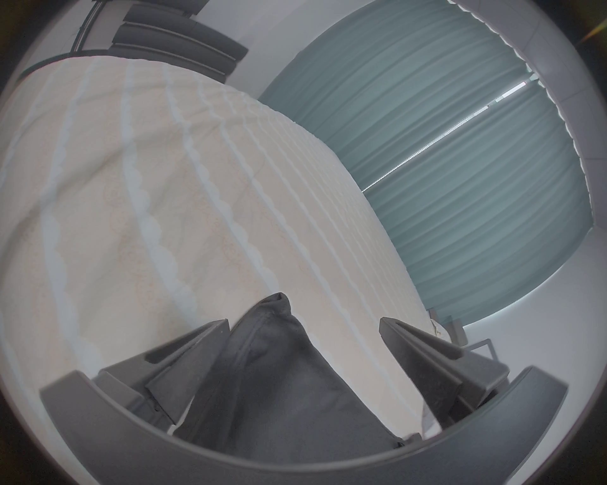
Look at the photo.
What's the z-distance of point (179, 274) from the camera (cm)? Digits only.
=> 9.9
distance camera point (280, 283)
Measure in cm. Digits only.
=> 16.5
How far does the camera sit from point (453, 253) (cm)? Digits only.
=> 106.7
quick q: point (445, 309) farther from cam than point (391, 302)?
=> yes
How far away does point (428, 187) sit from the point where this was shot (cm)? Digits only.
=> 105.5
How much distance separates the camera from point (198, 126) (cm)? Digits only.
=> 17.2
I need the actual distance from point (428, 187) to point (280, 283), not the on-screen one. Measure in cm. Digits only.
=> 142.6
